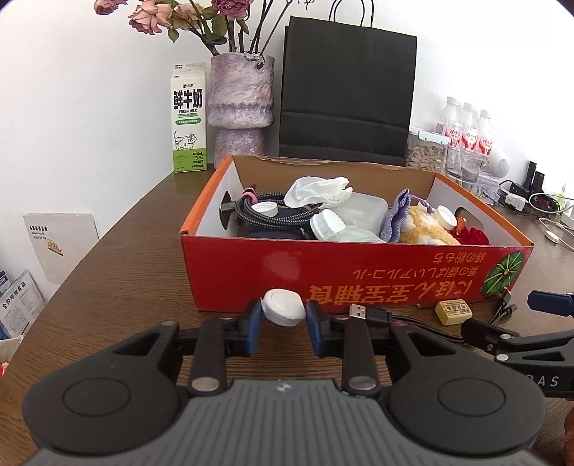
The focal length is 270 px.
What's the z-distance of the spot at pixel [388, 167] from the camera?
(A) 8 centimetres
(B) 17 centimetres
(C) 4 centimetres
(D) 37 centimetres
D
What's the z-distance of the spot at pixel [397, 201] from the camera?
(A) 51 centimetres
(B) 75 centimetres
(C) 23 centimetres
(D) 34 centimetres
C
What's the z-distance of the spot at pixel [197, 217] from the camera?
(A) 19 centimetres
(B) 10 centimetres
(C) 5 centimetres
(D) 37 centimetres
A
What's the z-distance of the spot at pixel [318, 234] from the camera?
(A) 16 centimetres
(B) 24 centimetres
B
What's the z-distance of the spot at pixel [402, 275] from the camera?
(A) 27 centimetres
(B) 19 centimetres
B
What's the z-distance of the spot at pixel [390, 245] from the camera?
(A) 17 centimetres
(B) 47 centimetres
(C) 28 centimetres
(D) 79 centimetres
A
